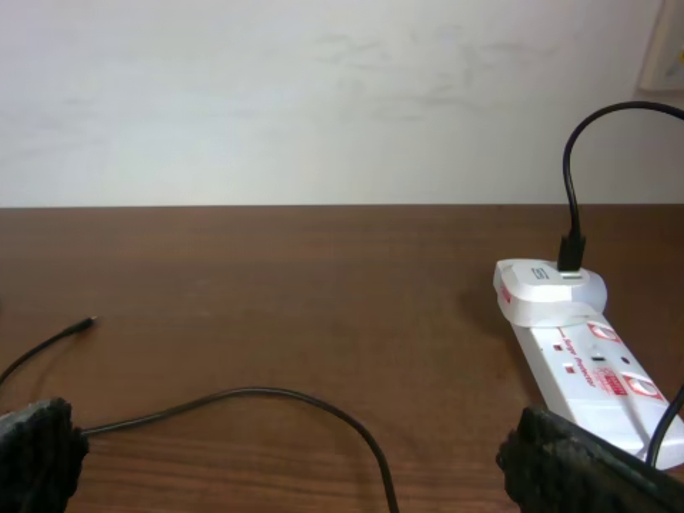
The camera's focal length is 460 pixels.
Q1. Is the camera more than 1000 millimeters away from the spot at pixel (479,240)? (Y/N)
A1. N

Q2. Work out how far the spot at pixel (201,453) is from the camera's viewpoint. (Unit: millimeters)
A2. I'd say 286 millimeters.

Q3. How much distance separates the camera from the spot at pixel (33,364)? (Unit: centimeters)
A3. 35.1 centimeters.

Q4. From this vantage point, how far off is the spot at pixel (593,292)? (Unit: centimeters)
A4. Close to 35.8 centimeters.

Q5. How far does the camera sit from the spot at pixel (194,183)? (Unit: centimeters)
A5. Its depth is about 61.9 centimeters.

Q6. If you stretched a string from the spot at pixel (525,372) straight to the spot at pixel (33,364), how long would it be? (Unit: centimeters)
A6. Looks like 38.5 centimeters.

